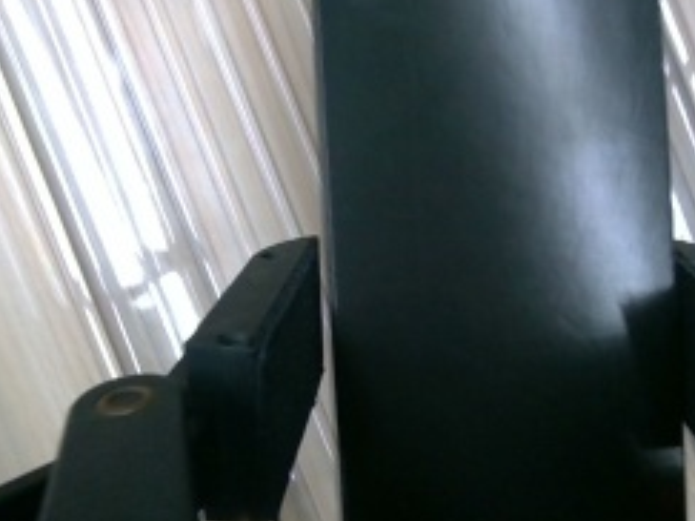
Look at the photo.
The estimated depth of the point at x=178, y=396 from the camera is 7.0 cm.
The range from the camera to the point at x=610, y=362 is 8.1 cm.
Along the camera's viewing axis, the black box @ x=490, y=230 is 8.2 cm out.
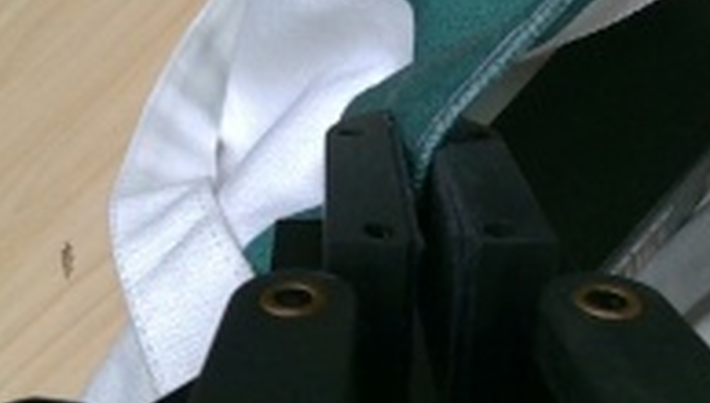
The estimated depth of the point at x=382, y=265 from the camera is 8.4 cm.
The range from the camera to the box @ x=678, y=53 is 20.3 cm.
Along the camera's viewing axis, the point at x=56, y=368 is 30.8 cm out.
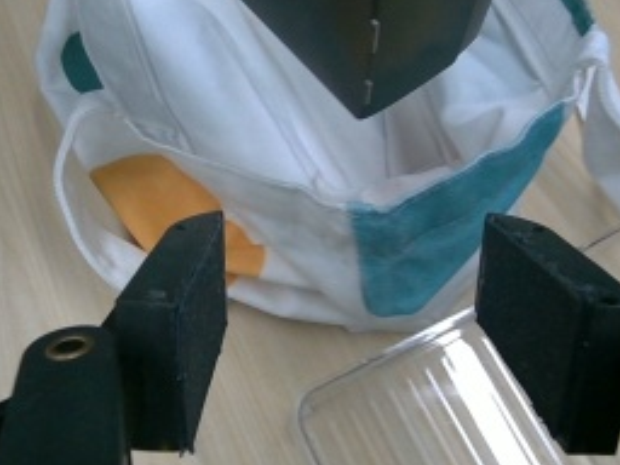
The estimated depth of the box @ x=364, y=13 from the camera is 10.9 cm.
The range from the camera to the point at x=54, y=316 is 24.8 cm.
Along the camera's viewing axis, the point at x=299, y=456 is 23.3 cm out.
